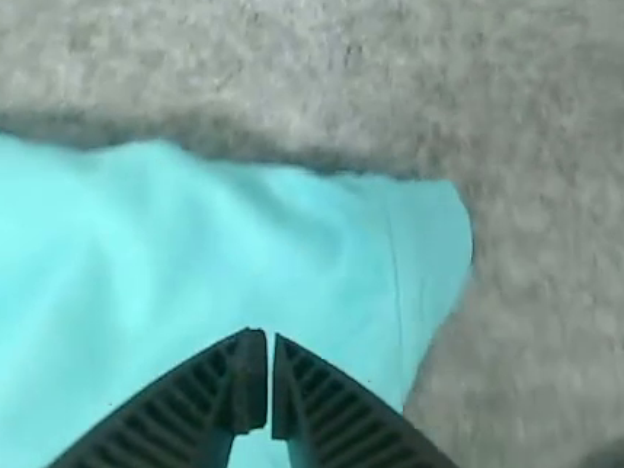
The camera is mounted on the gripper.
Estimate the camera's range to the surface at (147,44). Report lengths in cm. 18cm
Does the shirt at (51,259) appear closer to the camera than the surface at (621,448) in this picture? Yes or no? Yes
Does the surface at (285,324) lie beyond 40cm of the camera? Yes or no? No
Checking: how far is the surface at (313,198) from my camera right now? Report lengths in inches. 7in
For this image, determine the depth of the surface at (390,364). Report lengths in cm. 18cm
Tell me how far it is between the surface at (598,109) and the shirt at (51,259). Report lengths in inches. 6in
